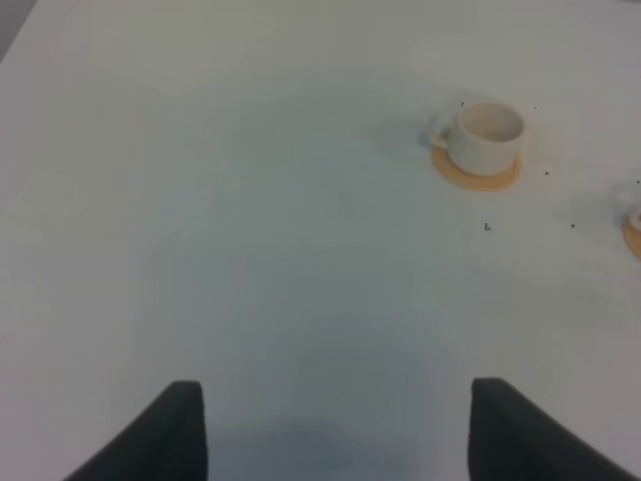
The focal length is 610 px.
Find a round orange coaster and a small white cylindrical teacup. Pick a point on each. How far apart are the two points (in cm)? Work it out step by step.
Round orange coaster: at (451, 170), depth ~ 49.7 cm
Small white cylindrical teacup: at (482, 139), depth ~ 46.3 cm
Offset across the image ~ 2.5 cm
Depth offset = 49.7 - 46.3 = 3.4 cm
Straight-line distance = sqrt(offset across the image**2 + depth offset**2) = sqrt(2.5**2 + 3.4**2) = 4.2 cm
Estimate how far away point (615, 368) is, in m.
0.400
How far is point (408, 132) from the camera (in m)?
0.528
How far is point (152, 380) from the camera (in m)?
0.378
